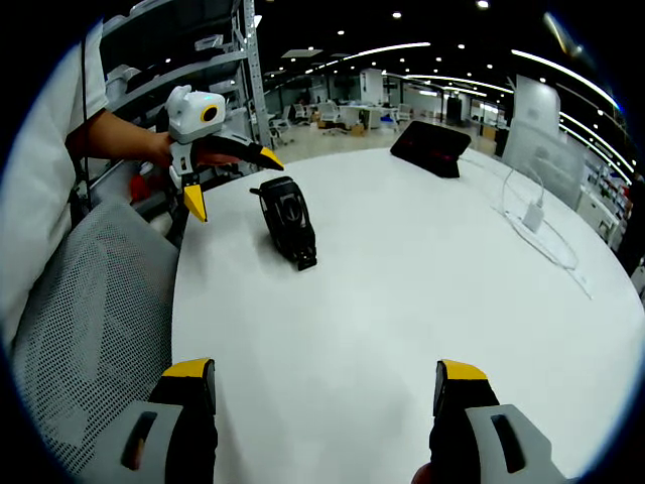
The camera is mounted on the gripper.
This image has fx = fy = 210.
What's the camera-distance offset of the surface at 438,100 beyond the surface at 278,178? Roughly 360.2 cm.
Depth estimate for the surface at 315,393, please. Roughly 14.4 cm.
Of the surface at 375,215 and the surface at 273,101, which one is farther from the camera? The surface at 273,101.
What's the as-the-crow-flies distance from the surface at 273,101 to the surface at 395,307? Roughly 599.1 cm.
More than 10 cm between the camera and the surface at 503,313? Yes.
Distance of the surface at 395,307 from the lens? Roughly 19.9 cm.
